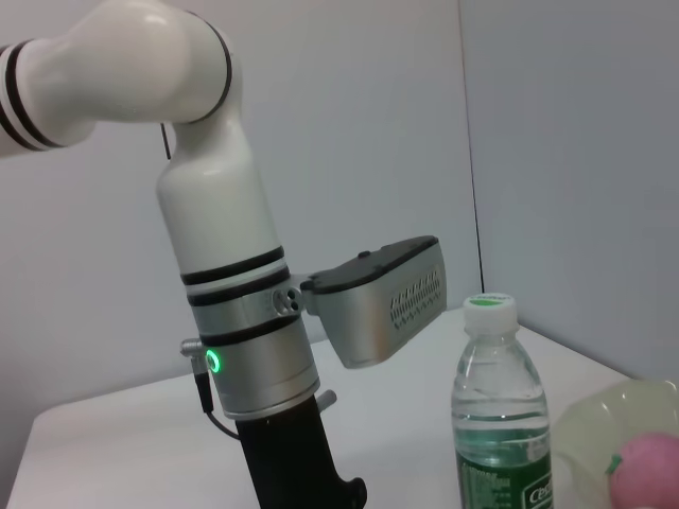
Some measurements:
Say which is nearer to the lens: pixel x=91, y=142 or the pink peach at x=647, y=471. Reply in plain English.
The pink peach at x=647, y=471 is the nearer one.

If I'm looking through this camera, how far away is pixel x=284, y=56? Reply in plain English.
About 0.797m from the camera.

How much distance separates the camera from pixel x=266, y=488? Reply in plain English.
Pixel x=266, y=488 sits about 0.362m away.

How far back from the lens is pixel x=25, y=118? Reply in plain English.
Approximately 0.337m.

